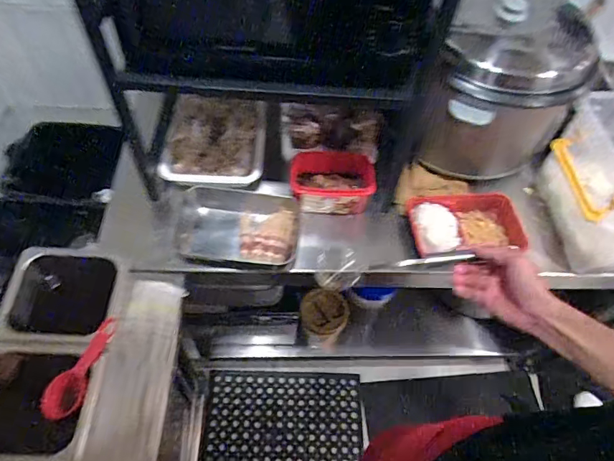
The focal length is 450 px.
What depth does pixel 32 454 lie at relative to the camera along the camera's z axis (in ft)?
2.027

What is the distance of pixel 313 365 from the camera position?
5.114 ft

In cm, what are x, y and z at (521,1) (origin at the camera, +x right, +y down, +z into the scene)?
(38.7, -41.3, 80.9)

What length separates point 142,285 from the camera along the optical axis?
82.0 cm

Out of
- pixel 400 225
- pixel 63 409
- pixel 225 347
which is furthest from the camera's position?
pixel 225 347

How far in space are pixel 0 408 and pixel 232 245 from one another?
431 millimetres

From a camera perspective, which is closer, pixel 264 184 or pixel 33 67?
pixel 264 184

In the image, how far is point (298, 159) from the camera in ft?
3.015

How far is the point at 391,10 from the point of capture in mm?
581

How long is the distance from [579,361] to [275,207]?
0.569 m

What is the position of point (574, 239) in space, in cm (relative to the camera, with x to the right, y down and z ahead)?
(53.1, 1.8, 89.1)

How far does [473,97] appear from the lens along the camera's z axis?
0.760 m

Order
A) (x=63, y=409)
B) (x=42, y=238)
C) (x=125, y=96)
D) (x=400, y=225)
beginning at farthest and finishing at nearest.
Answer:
(x=42, y=238)
(x=400, y=225)
(x=125, y=96)
(x=63, y=409)

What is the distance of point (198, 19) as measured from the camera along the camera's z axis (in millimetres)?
570

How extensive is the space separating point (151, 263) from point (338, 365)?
3.075 feet

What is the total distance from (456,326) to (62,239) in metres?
1.251

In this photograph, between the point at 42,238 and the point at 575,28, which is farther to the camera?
the point at 42,238

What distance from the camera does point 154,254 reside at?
0.844 meters

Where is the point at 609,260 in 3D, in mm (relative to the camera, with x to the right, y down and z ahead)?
(584, 58, 868)

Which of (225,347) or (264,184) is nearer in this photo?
(264,184)

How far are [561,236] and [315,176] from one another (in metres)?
0.511

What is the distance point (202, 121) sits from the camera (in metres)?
0.939

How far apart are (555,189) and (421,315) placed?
706 millimetres
